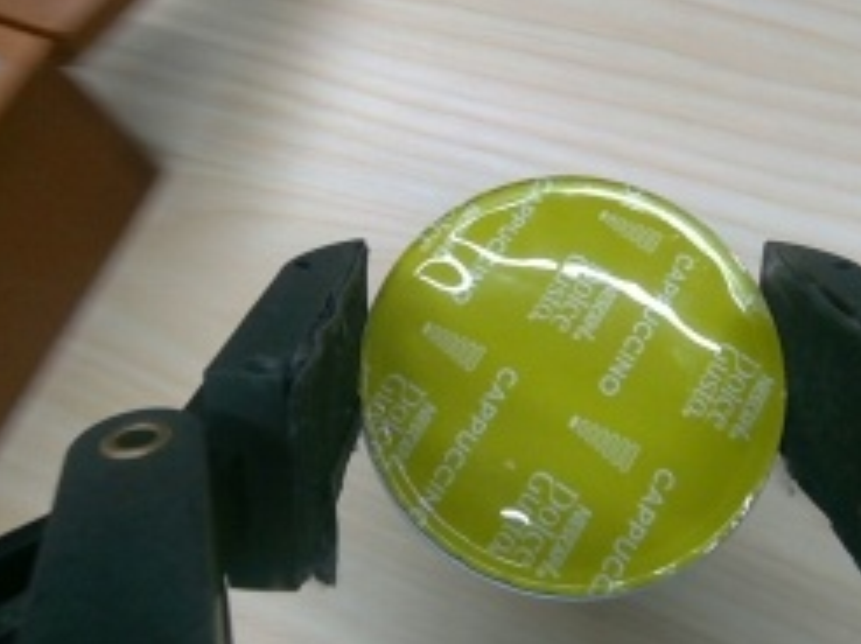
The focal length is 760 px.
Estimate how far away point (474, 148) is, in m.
0.19
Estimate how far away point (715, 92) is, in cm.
18.8
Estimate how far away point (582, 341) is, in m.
0.09
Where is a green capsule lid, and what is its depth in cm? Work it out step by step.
Pixel: (575, 376)
Edges: (572, 180), (572, 596)
Size in pixels = 596 − 180 = 416 px
True size ≈ 4.6 cm
Depth = focal length × true size ÷ size in pixels = 760 × 4.6 ÷ 416 = 8.4 cm
